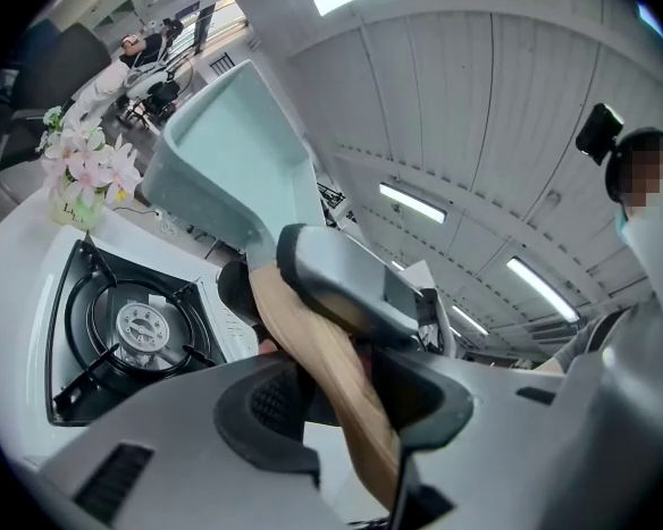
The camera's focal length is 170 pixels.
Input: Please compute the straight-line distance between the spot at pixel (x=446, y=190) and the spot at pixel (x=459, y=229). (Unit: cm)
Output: approximately 82.9 cm
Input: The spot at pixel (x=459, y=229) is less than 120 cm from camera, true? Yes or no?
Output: no
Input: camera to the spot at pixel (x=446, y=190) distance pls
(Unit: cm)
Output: approximately 192.7 cm
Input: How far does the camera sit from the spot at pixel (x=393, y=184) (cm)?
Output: approximately 278.6 cm
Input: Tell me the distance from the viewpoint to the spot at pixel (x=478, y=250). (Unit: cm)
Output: approximately 231.9 cm
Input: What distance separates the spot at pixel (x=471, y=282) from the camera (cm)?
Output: approximately 307.7 cm
